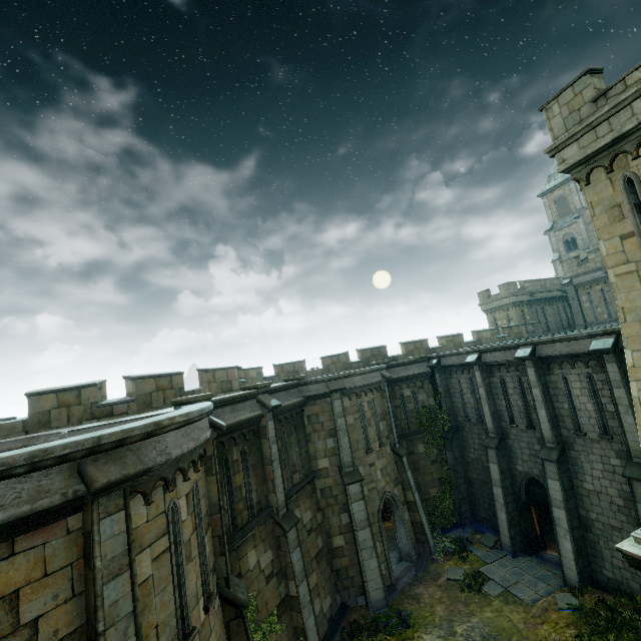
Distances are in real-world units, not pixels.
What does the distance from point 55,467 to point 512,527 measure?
19698 millimetres

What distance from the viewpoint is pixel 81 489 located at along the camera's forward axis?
4.78 m

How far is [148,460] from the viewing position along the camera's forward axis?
19.1 feet

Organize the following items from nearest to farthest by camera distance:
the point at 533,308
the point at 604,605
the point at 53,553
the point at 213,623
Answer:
the point at 53,553 < the point at 213,623 < the point at 604,605 < the point at 533,308

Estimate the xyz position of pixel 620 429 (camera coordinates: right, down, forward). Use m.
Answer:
(11.41, 4.13, 12.19)

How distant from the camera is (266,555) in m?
11.6

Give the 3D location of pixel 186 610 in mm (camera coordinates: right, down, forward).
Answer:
(-2620, 5683, 6281)

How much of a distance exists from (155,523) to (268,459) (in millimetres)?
6965

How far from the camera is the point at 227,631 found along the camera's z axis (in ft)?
26.3

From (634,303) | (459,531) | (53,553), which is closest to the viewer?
(53,553)

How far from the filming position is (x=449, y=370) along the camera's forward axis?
2048 centimetres

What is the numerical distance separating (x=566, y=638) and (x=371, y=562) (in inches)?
278

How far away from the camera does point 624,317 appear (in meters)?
8.16

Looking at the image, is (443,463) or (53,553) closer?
(53,553)

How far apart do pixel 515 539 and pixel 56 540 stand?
19.5 m

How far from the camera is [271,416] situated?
43.3 ft

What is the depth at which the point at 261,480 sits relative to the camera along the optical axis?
41.0 ft

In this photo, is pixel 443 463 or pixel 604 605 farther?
pixel 443 463

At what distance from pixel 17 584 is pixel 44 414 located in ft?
29.9

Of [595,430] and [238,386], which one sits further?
[238,386]

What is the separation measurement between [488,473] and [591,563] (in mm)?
5368

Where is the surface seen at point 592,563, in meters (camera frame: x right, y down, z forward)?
(11.29, 10.09, 13.31)

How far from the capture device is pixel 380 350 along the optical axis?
24.8 metres
